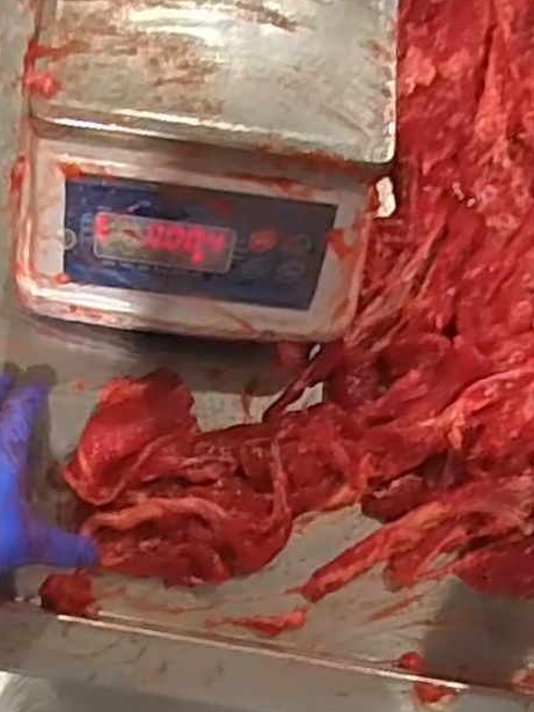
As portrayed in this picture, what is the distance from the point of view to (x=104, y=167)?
0.504 m

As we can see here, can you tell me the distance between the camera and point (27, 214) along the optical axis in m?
0.538

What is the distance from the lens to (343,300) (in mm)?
576

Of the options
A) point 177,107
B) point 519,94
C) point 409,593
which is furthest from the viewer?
point 519,94

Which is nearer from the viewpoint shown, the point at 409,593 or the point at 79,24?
the point at 79,24

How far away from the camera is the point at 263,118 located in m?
0.502

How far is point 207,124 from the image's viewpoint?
491 mm

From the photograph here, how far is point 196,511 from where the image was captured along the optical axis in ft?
1.782

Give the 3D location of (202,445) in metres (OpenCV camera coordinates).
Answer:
(-0.045, 0.062, 0.562)

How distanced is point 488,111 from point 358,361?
20.8 centimetres

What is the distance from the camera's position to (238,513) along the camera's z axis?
546 mm

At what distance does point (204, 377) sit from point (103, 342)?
7.6 cm

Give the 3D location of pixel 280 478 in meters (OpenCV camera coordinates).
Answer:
(0.008, 0.086, 0.565)

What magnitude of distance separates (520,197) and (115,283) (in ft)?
1.018

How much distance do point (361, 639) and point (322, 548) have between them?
0.068 meters

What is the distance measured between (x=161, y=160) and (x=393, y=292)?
8.78 inches

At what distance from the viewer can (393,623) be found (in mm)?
570

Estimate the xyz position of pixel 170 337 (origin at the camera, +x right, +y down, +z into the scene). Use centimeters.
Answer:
(-6.9, -1.0, 59.3)

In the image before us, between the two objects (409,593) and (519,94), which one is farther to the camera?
(519,94)

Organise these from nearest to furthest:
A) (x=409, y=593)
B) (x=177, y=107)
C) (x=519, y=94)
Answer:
(x=177, y=107) < (x=409, y=593) < (x=519, y=94)

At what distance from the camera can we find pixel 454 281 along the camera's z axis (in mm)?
634

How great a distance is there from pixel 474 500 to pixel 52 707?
1.291ft
